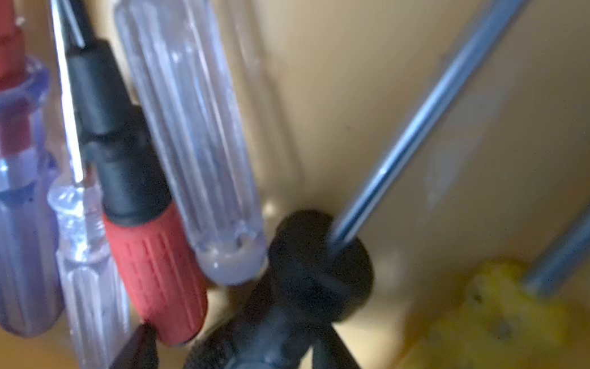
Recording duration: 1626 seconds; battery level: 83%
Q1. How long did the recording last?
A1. The recording lasted 1626 seconds.

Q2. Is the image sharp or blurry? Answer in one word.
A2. Blurry

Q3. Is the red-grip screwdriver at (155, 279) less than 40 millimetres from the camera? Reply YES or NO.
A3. NO

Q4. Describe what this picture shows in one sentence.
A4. Several screwdrivers with clear, red and black, black, and yellow handles are seen close up against a yellowish tan surface.

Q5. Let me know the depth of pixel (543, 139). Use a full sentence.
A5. From the look of it, pixel (543, 139) is 85 millimetres from the camera.

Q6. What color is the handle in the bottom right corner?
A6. Yellow

